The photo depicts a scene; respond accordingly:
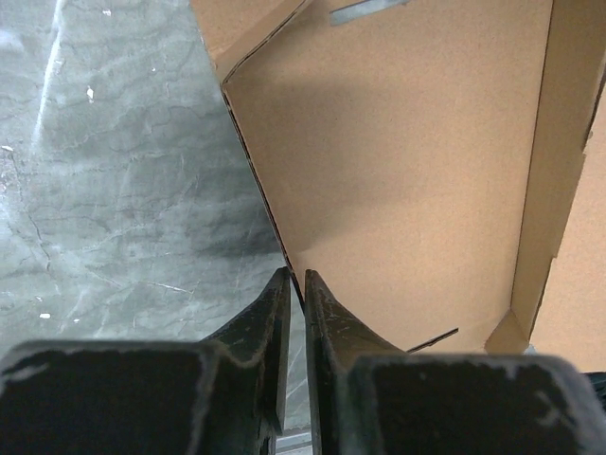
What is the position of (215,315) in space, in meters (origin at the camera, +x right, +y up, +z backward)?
(-0.040, -0.039, -0.171)

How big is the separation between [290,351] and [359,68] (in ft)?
0.472

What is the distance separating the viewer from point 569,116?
0.154m

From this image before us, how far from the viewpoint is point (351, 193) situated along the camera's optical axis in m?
0.159

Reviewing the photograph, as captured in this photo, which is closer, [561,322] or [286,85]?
[286,85]

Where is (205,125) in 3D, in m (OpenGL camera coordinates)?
(-0.032, 0.035, -0.124)

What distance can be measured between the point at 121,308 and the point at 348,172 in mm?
109

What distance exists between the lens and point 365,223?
169 mm

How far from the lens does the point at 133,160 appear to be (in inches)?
4.84

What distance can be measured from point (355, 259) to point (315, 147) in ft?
0.204

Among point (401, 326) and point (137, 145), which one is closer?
point (137, 145)

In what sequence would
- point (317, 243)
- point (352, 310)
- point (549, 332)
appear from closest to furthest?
point (317, 243) < point (352, 310) < point (549, 332)

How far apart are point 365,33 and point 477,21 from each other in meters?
0.045

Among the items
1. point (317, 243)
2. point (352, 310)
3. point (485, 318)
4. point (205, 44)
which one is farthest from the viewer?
point (485, 318)

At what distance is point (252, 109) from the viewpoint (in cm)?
12.8

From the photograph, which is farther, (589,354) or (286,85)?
(589,354)

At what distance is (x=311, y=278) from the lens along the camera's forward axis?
141 millimetres

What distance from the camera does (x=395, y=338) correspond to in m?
0.226

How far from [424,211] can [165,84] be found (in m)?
0.125

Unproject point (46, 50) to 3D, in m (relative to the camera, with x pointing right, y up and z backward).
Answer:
(-0.070, 0.049, -0.100)

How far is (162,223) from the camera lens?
0.138 metres

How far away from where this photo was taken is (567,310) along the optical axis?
211 millimetres

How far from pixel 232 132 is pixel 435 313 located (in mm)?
165
